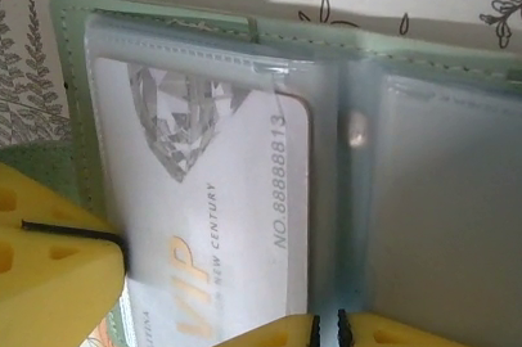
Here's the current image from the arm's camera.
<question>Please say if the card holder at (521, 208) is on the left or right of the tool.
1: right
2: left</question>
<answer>1</answer>
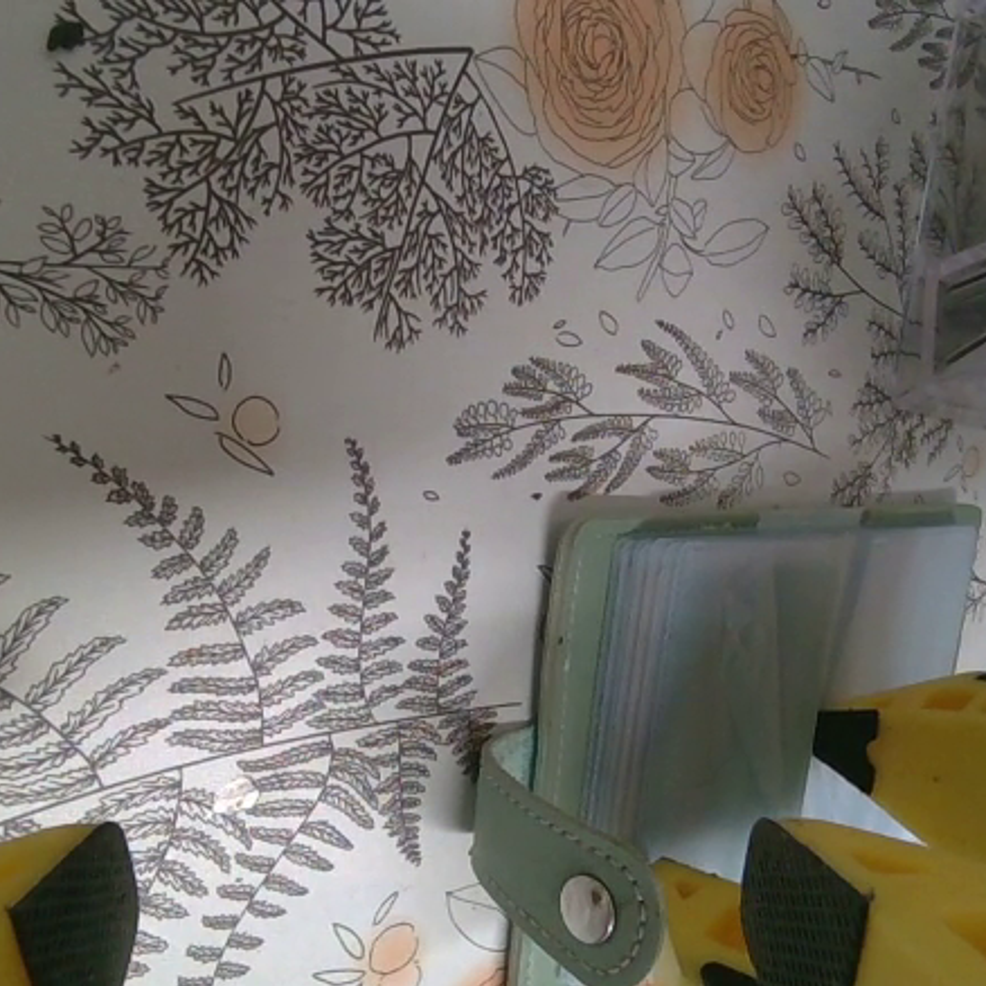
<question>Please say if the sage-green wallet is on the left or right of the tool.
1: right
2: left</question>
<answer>1</answer>
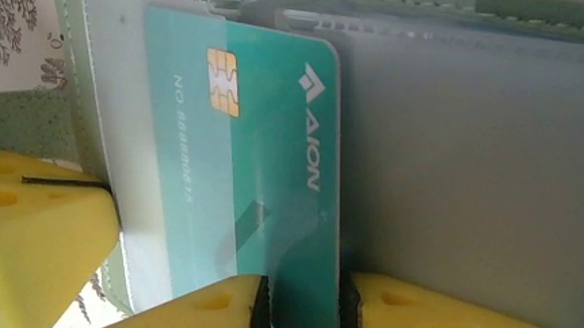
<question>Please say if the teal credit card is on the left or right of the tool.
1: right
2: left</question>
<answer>2</answer>
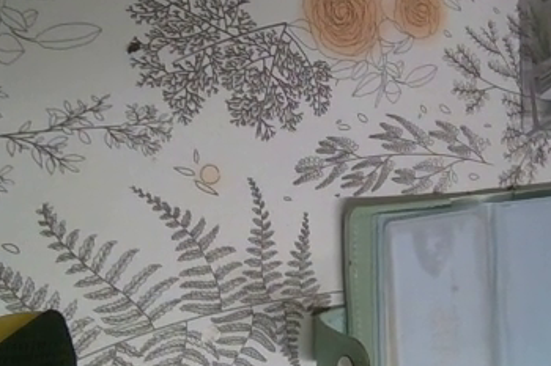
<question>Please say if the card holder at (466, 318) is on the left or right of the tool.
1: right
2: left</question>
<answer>1</answer>
